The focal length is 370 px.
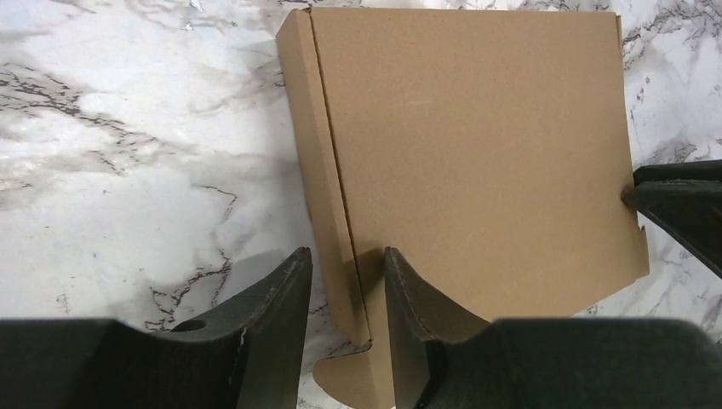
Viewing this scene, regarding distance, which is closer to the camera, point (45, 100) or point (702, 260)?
point (45, 100)

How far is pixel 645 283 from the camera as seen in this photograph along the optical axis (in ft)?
1.009

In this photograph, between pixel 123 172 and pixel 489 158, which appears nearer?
pixel 123 172

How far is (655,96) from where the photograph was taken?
11.71 inches

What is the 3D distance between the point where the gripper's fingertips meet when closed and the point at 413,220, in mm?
32

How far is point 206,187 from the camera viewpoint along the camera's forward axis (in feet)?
0.482

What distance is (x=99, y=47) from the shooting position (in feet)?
0.421

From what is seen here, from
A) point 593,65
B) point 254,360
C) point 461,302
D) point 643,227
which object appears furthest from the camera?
point 643,227

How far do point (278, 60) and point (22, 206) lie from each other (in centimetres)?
10.5

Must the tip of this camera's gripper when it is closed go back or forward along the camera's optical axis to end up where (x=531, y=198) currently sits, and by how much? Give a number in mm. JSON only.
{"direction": "forward", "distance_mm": 37}

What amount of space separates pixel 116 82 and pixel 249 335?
117 mm

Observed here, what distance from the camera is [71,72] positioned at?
0.125m

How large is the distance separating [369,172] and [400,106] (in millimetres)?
30

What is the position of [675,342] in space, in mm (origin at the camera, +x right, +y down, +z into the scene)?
(28, 12, 33)

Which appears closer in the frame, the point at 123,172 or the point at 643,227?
the point at 123,172

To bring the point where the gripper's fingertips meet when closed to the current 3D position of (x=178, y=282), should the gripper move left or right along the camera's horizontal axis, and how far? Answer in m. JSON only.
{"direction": "left", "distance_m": 0.066}

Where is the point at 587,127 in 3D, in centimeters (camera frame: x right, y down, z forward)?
(12.4, -4.5, 20.3)

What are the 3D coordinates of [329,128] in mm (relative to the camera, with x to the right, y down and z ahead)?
(-13, -30, 138)

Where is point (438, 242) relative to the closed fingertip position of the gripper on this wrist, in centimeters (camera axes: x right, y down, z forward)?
(3.9, -0.4, 1.2)

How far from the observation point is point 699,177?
0.210m

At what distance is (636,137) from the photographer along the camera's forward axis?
0.947ft

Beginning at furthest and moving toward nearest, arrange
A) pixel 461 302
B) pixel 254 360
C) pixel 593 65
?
pixel 593 65
pixel 461 302
pixel 254 360

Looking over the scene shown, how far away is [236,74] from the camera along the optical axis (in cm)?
15.0

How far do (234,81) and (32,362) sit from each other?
13.7 cm

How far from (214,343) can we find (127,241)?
0.361ft

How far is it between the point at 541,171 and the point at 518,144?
0.022m

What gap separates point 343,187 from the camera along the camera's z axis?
0.140m
